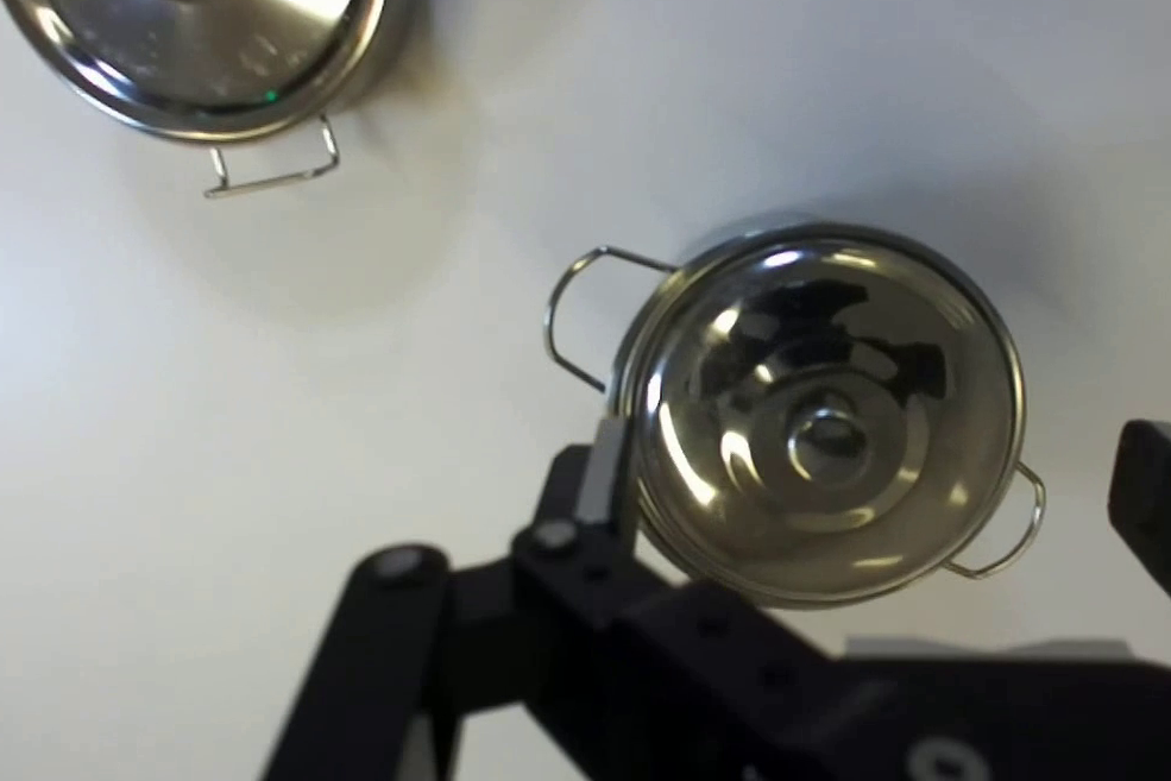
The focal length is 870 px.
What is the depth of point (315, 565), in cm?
29.1
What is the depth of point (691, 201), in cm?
25.8
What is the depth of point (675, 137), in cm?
25.3
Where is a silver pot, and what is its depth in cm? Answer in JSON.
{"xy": [816, 386], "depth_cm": 18.7}
